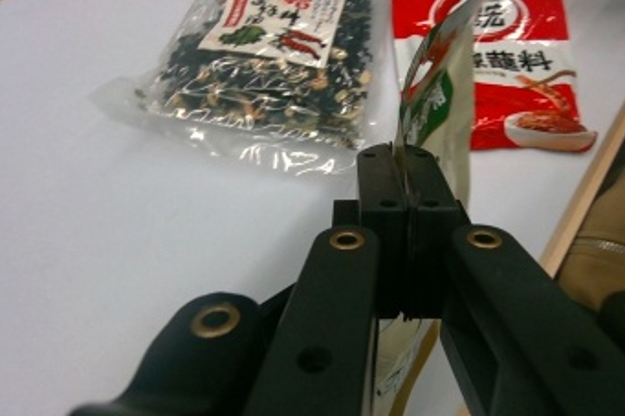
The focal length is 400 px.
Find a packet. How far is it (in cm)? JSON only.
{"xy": [263, 74], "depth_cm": 29.5}
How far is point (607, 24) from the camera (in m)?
0.38
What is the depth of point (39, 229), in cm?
25.6
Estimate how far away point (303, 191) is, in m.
0.28
